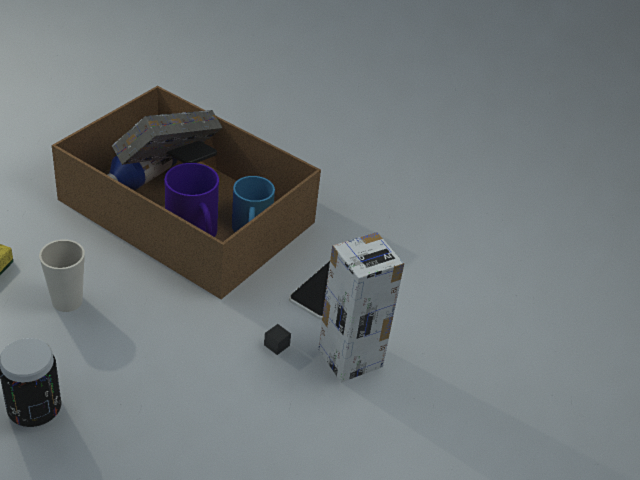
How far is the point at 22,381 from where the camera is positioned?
126.0 cm

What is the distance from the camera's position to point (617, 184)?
1.891 metres

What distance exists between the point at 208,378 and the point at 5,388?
0.293 m

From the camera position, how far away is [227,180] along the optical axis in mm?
1778

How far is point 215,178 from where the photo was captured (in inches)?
63.53

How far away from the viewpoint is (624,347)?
1553 millimetres

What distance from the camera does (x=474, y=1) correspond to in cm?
242.9

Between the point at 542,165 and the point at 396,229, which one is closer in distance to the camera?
the point at 396,229

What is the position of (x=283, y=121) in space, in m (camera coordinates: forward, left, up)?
(1.945, 0.075, 0.242)

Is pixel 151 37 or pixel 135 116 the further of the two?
pixel 151 37

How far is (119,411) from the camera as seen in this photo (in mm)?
1361

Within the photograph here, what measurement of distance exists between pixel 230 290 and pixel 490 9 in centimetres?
122.0

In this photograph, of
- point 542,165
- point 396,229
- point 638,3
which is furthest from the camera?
point 638,3

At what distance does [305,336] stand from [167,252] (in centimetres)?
27.3

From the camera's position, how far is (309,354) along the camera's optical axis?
147.7cm

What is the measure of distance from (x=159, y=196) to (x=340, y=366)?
0.515 meters

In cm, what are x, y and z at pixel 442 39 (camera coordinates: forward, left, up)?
(226.5, -29.2, 47.7)
